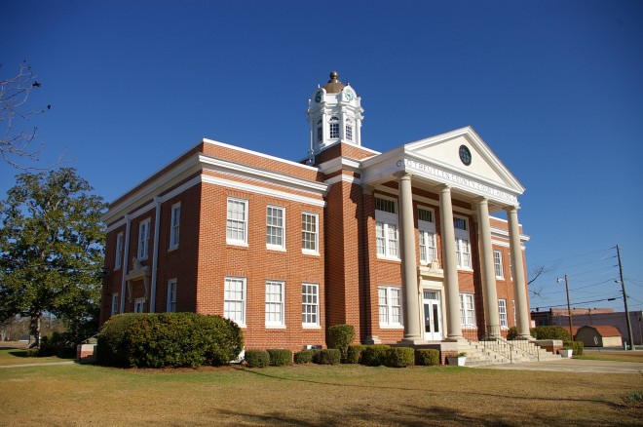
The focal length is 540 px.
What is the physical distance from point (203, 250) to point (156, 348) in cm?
547

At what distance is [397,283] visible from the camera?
1099 inches

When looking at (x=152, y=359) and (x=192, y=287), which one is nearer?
(x=152, y=359)

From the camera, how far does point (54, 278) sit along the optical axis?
124ft

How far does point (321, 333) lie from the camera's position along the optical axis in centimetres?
2555

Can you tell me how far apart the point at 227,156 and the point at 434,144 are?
10.6 metres

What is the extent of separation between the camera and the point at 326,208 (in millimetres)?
27500

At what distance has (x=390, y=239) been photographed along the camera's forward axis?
28.5m

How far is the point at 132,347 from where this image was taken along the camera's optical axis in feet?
60.3

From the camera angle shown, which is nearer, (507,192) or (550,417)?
(550,417)

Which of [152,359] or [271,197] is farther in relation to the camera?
[271,197]

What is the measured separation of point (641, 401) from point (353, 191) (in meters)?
17.5

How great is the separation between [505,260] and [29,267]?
34497 millimetres

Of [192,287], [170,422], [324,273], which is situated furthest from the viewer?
[324,273]

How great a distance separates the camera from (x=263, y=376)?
1730 cm

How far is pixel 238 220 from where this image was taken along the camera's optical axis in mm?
24281

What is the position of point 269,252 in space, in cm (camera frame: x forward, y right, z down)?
(2480, -241, 178)

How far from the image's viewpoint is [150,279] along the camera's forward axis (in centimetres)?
2672

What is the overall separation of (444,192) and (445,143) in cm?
275

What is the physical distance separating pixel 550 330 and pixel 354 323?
594 inches

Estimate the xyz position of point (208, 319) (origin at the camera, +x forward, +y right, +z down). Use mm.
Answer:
(19922, -4225, 3934)

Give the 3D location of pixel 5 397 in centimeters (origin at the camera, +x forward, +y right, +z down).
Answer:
(1236, -730, 424)

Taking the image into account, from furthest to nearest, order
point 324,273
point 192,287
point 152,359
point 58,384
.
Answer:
point 324,273 → point 192,287 → point 152,359 → point 58,384
